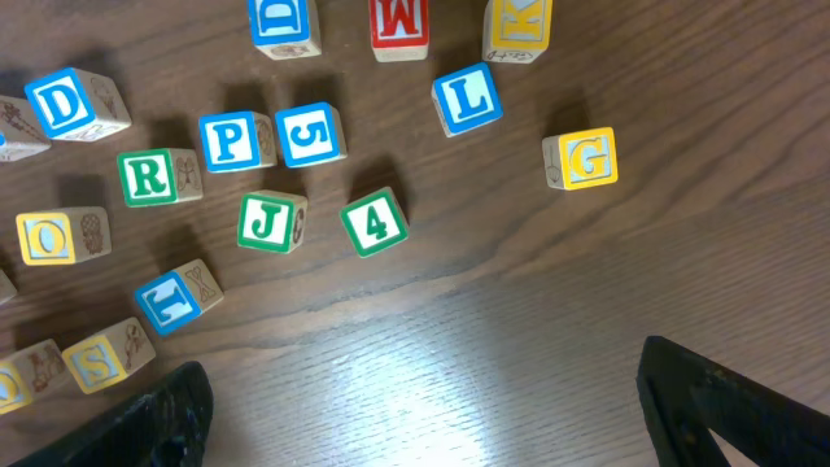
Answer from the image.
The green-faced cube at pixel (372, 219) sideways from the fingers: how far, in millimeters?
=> 22 left
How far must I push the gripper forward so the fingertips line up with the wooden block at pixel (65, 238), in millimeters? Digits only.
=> 140
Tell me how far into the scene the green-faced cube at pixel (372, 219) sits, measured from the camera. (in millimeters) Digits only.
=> 233
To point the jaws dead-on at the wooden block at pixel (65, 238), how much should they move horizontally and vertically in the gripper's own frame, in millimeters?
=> 197 left, 30 down
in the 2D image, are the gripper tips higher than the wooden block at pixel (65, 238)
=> no
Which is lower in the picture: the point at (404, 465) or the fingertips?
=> the point at (404, 465)
